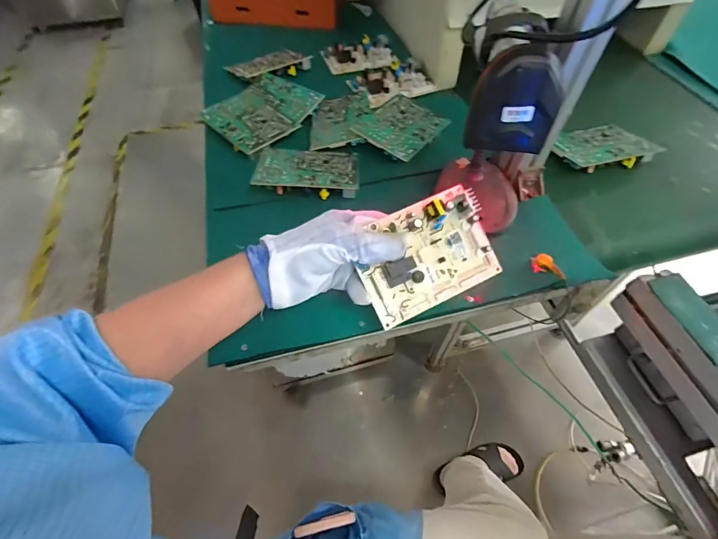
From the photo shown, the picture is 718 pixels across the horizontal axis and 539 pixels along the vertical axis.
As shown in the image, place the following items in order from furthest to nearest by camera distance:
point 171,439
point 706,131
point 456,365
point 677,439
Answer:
point 456,365 > point 171,439 > point 706,131 > point 677,439

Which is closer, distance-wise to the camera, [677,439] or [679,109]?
[677,439]

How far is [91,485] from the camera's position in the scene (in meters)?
0.200

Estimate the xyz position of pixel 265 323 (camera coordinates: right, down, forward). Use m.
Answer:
(-0.096, 0.055, 0.378)

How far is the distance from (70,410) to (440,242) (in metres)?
0.320

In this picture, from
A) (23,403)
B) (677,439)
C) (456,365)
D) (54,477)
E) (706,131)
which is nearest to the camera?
(54,477)

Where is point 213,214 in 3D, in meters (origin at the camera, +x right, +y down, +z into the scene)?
(-0.187, -0.071, 0.474)

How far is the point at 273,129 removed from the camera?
21.97 inches

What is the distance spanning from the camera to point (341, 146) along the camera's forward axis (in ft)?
1.810

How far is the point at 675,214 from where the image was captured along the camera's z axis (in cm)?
49.4

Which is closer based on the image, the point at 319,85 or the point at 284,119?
the point at 284,119

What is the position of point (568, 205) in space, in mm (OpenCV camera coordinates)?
(285, -87, 501)

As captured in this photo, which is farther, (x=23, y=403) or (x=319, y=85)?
(x=319, y=85)

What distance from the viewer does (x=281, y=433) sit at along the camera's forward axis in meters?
1.116

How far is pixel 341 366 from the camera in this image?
1041 mm

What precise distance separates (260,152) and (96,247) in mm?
1208

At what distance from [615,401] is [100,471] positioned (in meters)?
0.553

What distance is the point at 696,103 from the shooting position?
59.6cm

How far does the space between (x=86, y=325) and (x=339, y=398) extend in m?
0.940

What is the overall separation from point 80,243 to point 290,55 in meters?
1.190

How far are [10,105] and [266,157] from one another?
217.9 centimetres

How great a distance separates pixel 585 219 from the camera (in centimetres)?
49.0

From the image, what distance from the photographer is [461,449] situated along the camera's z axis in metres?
1.020
